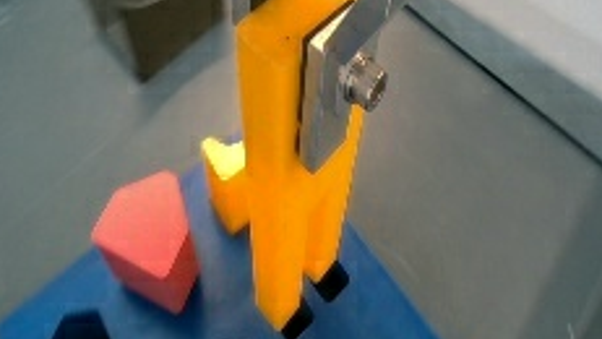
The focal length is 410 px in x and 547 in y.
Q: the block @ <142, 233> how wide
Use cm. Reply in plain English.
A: The width of the block @ <142, 233> is 5.2 cm.
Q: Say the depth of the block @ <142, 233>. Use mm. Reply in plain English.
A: From the viewpoint of this photo, the block @ <142, 233> is 238 mm away.
